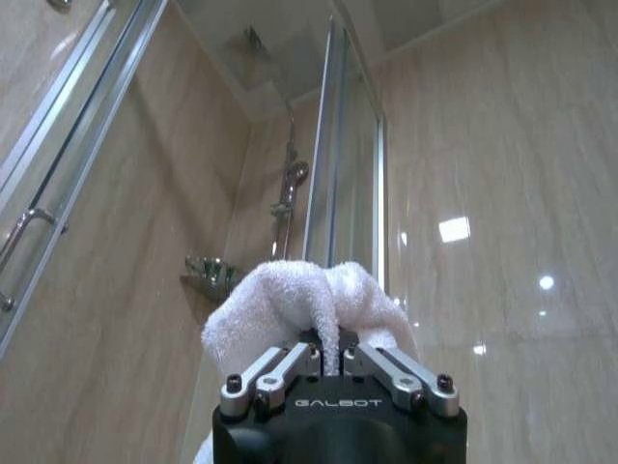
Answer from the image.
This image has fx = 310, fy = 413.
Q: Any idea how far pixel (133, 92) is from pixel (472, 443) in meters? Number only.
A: 1.609
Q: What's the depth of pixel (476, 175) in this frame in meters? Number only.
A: 1.163
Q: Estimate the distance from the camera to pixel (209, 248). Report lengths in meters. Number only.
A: 1.632
